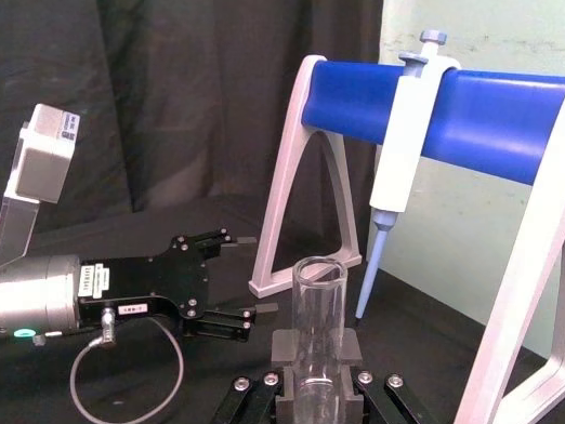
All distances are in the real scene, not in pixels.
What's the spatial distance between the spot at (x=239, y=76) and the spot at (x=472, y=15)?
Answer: Around 0.407 meters
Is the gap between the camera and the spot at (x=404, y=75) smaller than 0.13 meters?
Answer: No
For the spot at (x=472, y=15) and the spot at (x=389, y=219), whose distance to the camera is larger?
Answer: The spot at (x=472, y=15)
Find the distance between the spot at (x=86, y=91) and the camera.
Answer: Around 0.645 meters
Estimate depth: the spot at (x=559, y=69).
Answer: Around 0.616 meters
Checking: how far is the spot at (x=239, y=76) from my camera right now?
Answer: Around 0.771 meters
